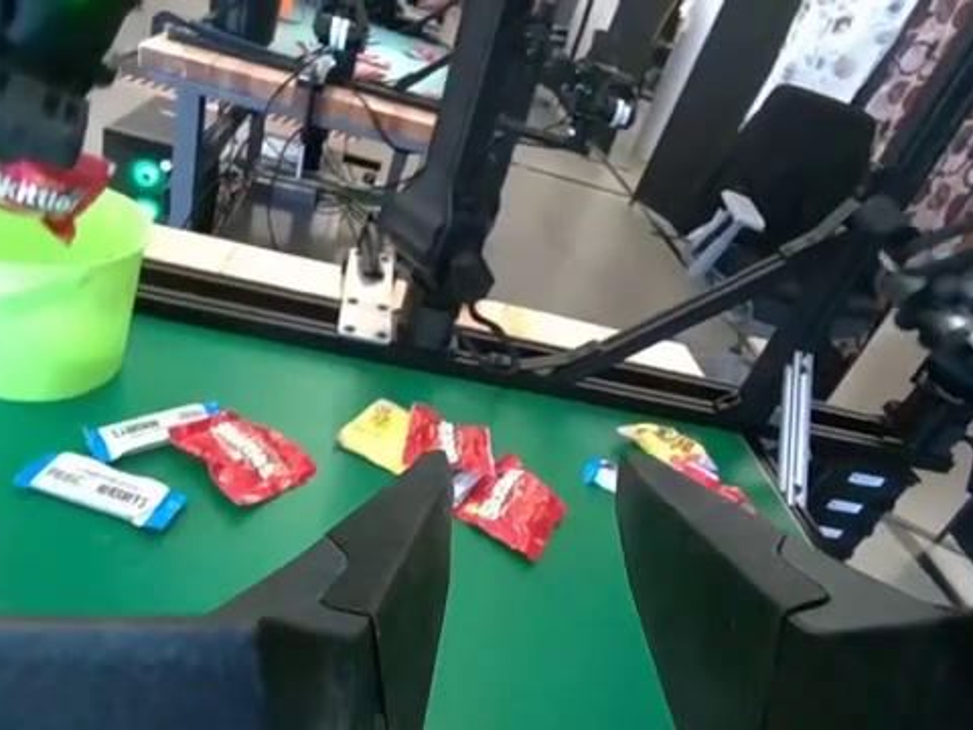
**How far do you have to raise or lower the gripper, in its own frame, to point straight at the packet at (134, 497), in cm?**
down 15.7 cm

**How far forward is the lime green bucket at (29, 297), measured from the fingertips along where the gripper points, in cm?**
roughly 29.6 cm

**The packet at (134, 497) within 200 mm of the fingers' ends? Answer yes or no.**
no

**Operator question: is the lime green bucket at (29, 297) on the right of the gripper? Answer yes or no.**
no

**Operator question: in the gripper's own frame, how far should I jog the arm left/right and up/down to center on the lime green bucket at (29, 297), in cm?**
left 29.1 cm and down 3.9 cm

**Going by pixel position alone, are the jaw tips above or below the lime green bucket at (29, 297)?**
below

